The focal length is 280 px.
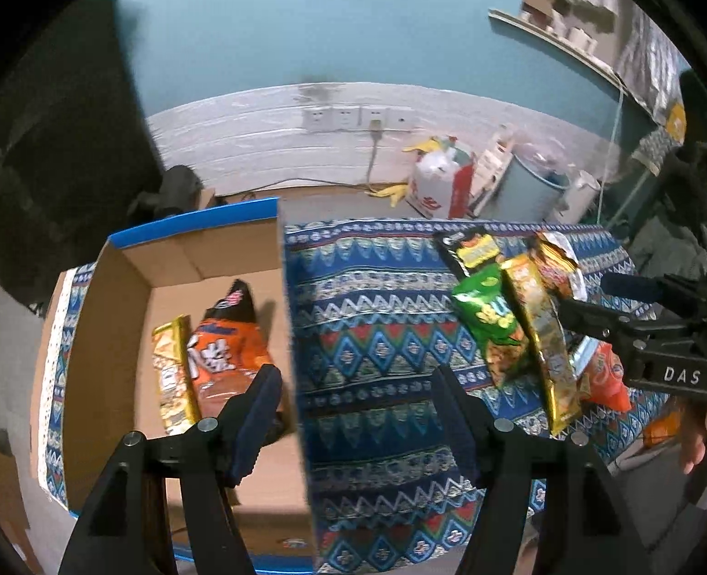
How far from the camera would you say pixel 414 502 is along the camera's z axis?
193 mm

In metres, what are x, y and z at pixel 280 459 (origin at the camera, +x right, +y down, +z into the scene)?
(-0.071, 0.164, 0.226)

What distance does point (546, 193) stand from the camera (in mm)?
722

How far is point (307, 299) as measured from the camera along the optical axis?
32.0 cm

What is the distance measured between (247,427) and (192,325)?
0.275 m

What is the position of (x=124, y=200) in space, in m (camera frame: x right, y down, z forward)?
(-0.635, -0.247, 0.557)

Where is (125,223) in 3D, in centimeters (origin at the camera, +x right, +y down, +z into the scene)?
(-63.5, -18.4, 57.9)

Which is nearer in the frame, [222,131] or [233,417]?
[233,417]

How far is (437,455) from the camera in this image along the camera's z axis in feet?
0.745

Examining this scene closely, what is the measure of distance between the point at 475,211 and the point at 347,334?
2.738 feet

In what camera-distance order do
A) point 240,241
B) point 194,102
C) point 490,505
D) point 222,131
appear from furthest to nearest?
1. point 222,131
2. point 194,102
3. point 240,241
4. point 490,505

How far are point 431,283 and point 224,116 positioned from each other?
76.4 cm

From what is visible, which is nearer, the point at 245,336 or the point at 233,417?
the point at 233,417

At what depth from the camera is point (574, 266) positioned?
0.982ft

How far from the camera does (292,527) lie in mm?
187

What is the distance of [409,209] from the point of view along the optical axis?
0.946m

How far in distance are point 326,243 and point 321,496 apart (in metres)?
0.291

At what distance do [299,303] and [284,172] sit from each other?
715 mm

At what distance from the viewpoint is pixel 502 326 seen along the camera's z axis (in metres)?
0.259

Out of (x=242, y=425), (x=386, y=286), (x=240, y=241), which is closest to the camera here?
(x=242, y=425)

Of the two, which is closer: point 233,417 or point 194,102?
point 233,417

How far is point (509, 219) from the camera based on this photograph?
908 millimetres

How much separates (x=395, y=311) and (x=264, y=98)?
0.723 meters
